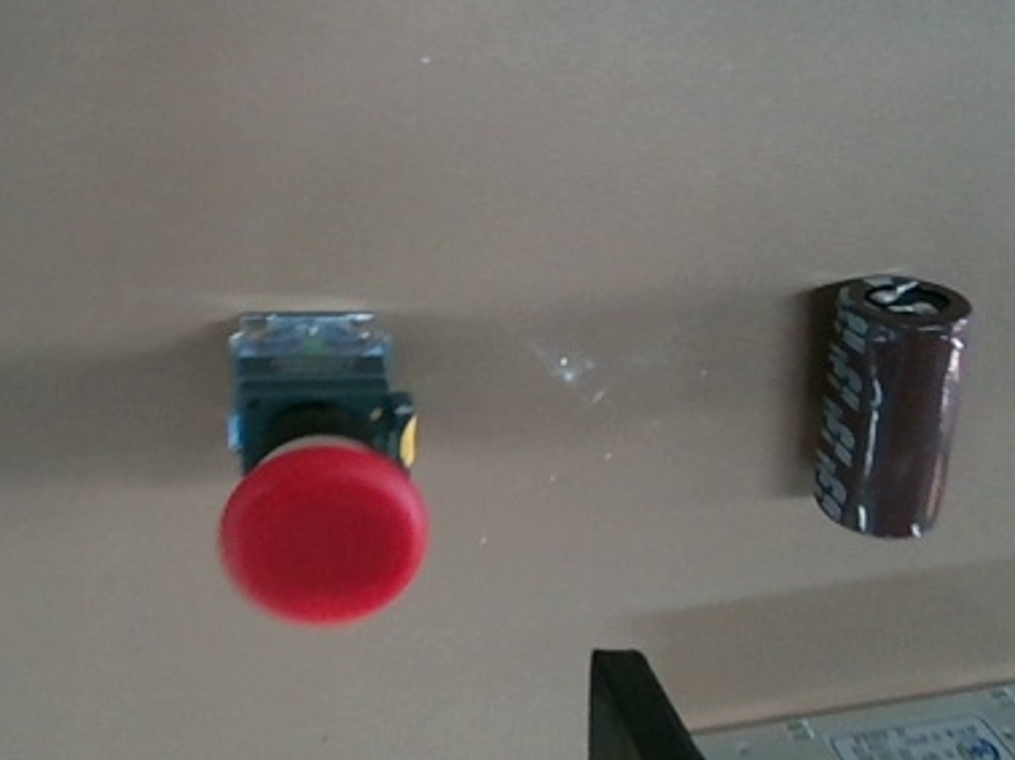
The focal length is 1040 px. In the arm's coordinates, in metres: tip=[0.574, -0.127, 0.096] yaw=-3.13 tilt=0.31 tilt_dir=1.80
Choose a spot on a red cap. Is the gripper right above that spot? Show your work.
Red cap: pixel (326, 527)
Where the gripper would land: (286, 568)
Gap right in the picture: about 0.008 m
Gap up in the picture: about 0.008 m
Picture right, in the arm's axes = (cos(yaw), sin(yaw)) = (cos(-3.13), sin(-3.13)) = (-1.000, -0.012)
Picture up, in the arm's axes = (-sin(yaw), cos(yaw)) = (0.012, -1.000)
Move = gap right * picture right + gap up * picture up = 0.008 * (-1.000, -0.012) + 0.008 * (0.012, -1.000) = (-0.008, -0.008) m
New position = tip + move = (0.574, -0.127) + (-0.008, -0.008) = (0.566, -0.135) m
Length of the move = sqrt((-0.008)^2 + (-0.008)^2) = 0.011 m
Lined up (within 0.02 m)? 0.011 < 0.02, so yes
